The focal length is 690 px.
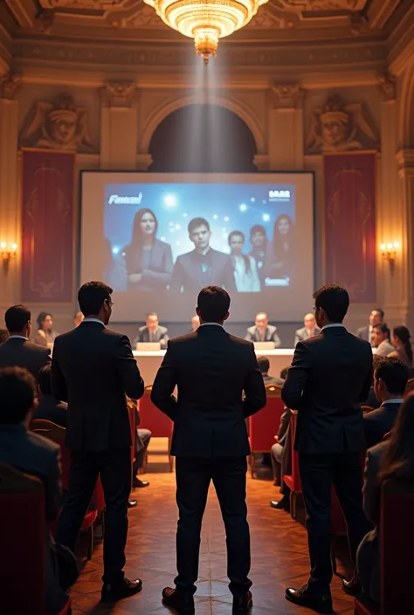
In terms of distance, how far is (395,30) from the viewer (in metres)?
9.95

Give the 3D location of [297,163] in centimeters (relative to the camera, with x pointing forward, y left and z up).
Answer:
(1080, -142, 226)

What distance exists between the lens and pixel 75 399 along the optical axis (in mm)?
3244

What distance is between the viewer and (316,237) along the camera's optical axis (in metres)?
10.8

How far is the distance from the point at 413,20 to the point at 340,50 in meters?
1.73

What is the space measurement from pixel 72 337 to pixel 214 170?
8.08 meters

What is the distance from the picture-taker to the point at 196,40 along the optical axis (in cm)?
752

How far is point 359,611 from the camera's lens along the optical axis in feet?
8.06

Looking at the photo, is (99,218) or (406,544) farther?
(99,218)

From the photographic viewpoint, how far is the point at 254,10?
7.56m

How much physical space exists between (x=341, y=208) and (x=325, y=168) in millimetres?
668

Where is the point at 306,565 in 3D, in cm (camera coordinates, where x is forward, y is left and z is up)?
(380, -55, -143)

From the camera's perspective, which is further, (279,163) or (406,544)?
(279,163)

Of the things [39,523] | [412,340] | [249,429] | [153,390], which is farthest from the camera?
[412,340]

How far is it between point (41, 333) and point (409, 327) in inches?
202

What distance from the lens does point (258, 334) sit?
31.5 feet

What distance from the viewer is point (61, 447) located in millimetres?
3656

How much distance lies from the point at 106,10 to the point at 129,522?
310 inches

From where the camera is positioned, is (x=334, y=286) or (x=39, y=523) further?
(x=334, y=286)

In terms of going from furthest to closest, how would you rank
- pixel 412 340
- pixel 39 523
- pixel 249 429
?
pixel 412 340 → pixel 249 429 → pixel 39 523

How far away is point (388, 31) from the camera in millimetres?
10227

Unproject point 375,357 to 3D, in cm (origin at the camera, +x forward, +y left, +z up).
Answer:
(389, -95, -28)

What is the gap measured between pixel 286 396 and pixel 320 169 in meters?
8.24
